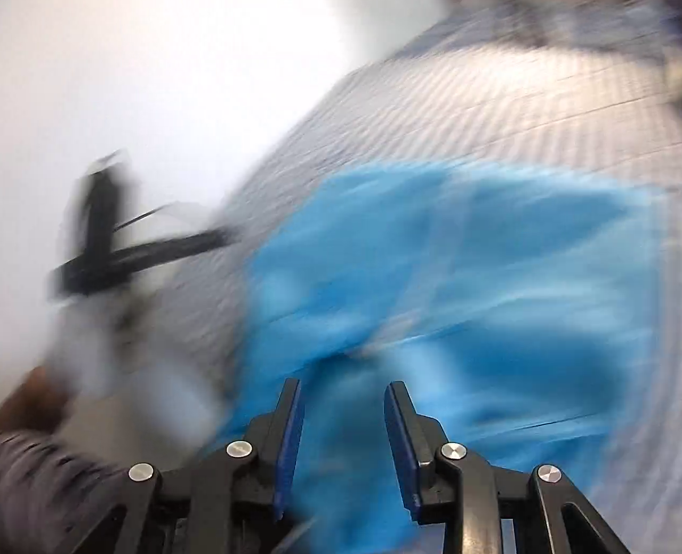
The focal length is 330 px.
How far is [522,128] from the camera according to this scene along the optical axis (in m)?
0.35

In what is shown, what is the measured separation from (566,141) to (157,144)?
2.140 ft

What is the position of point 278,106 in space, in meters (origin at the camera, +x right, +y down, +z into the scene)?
(-0.138, -0.386, 0.668)

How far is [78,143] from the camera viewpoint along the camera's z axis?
1.318 feet

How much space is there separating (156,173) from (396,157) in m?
0.43

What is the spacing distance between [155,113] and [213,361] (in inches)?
18.69

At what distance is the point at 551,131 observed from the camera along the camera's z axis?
0.33m

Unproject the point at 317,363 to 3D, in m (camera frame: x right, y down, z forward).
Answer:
(-0.018, 0.067, 0.248)

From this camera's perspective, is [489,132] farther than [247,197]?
No

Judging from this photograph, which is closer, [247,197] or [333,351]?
[333,351]

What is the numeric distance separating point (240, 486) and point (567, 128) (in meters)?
0.47

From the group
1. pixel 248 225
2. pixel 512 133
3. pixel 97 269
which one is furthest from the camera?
pixel 248 225

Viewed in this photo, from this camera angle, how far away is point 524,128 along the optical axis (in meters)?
0.35

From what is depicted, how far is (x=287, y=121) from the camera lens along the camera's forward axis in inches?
27.18

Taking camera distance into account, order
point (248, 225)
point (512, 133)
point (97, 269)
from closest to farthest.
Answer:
point (97, 269) < point (512, 133) < point (248, 225)

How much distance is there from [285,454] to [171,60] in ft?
2.26

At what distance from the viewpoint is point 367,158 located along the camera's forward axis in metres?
0.46

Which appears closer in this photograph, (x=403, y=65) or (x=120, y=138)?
(x=120, y=138)

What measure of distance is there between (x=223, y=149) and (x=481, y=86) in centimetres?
50.6

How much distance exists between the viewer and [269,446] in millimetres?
78

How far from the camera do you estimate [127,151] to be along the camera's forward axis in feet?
1.57

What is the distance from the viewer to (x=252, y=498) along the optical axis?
0.06m

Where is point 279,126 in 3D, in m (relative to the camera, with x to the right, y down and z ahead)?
(-0.136, -0.341, 0.681)
